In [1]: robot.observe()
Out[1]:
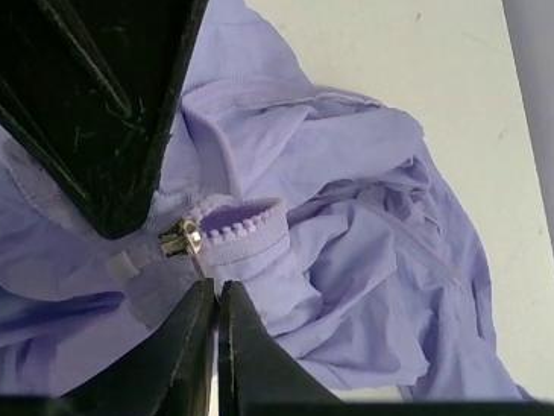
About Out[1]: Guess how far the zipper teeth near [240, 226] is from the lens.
161 millimeters.
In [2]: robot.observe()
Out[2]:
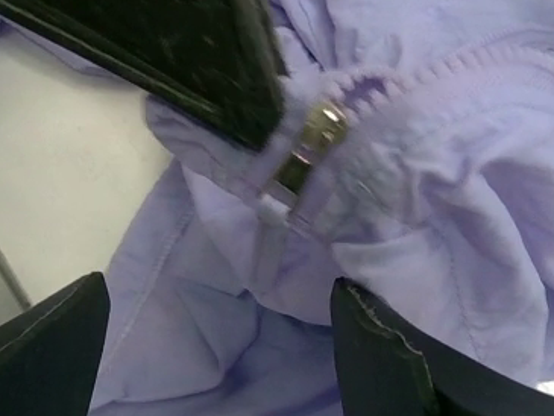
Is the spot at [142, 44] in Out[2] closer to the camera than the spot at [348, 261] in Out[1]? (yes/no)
Yes.
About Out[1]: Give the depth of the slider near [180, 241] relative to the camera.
156 millimeters.
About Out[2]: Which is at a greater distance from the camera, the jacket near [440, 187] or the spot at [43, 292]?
The spot at [43, 292].
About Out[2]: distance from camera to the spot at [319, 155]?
136 millimeters.
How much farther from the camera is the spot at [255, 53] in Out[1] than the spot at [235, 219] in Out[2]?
106 millimeters.
